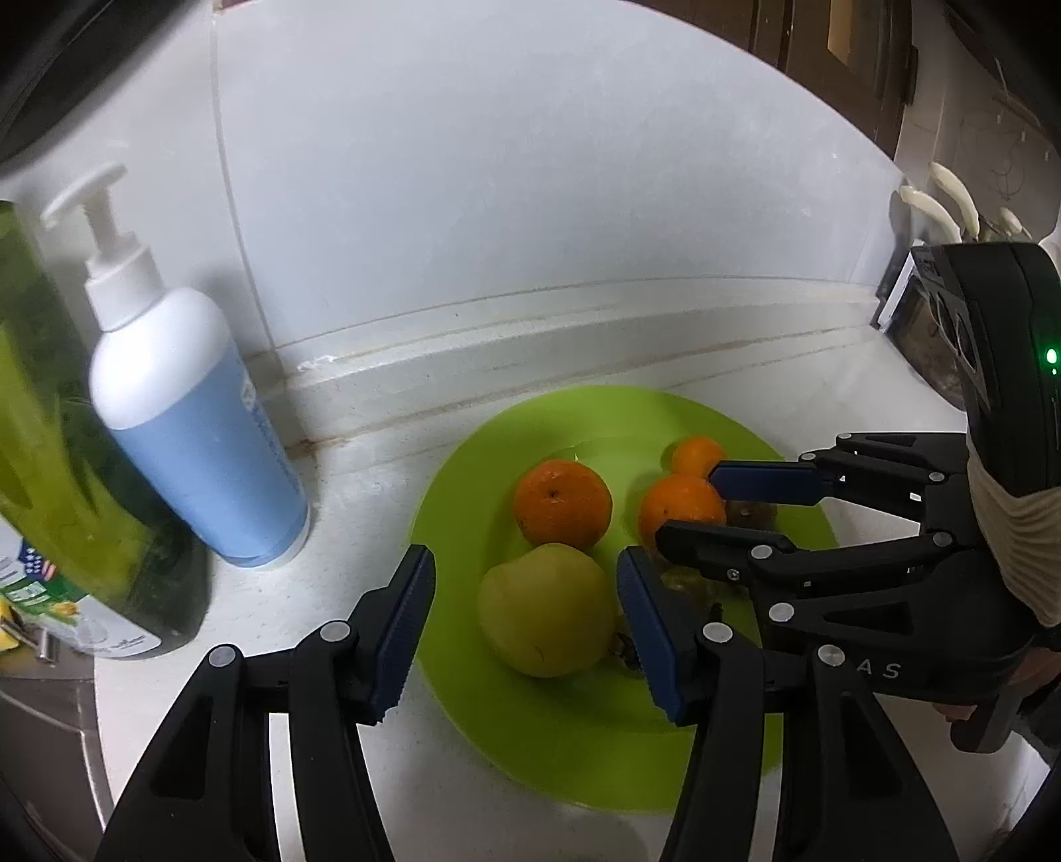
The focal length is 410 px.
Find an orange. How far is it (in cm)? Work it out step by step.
Pixel: (561, 501)
Edge pixels: (513, 498), (611, 509)
Span in the image = sqrt((611 - 513)^2 + (509 - 498)^2) = 99 px
Real span: about 4.2 cm
Depth = focal length * real span / span in the image = 410 * 4.2 / 99 = 17.4 cm
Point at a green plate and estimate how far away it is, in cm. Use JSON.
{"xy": [587, 737], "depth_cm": 12.3}
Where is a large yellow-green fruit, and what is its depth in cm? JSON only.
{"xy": [547, 606], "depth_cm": 12.0}
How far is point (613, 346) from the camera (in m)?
0.268
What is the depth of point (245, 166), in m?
0.111
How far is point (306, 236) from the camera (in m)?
0.151
